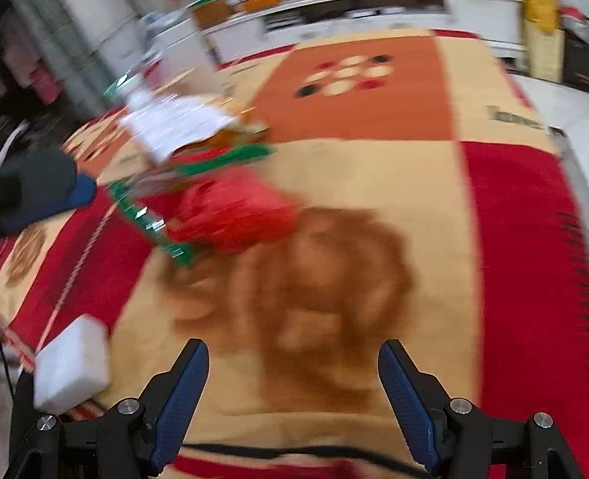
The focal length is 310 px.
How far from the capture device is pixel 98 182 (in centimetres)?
42.9

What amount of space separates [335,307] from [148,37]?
8.846 feet

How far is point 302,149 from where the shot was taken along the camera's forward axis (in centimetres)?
27.4

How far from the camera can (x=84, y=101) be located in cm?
195.0

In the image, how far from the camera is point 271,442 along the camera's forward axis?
0.13 m

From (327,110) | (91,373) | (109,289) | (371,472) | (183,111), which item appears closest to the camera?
(371,472)

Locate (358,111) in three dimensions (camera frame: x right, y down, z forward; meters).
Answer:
(0.065, -0.132, 0.290)

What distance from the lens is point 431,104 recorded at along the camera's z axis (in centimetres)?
26.7

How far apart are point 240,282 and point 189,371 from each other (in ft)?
0.38

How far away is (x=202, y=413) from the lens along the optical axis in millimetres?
152

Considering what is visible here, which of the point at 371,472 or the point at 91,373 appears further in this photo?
the point at 91,373

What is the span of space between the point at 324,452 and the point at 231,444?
52mm

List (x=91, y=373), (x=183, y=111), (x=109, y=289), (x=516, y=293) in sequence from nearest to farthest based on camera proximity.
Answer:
1. (x=516, y=293)
2. (x=91, y=373)
3. (x=183, y=111)
4. (x=109, y=289)

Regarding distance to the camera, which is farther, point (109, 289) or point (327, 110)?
point (327, 110)

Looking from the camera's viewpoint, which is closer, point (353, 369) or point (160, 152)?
point (353, 369)

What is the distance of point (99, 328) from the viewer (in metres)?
0.21

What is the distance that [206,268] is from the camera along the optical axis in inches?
8.75

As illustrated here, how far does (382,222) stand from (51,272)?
1.352ft

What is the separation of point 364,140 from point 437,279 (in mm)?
148

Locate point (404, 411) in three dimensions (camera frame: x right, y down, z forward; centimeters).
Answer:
(3.5, 5.3, 8.1)

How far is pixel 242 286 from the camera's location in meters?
0.20

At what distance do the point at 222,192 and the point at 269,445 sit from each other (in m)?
0.15

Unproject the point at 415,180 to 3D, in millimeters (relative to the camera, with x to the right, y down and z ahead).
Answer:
(89, -45, 212)
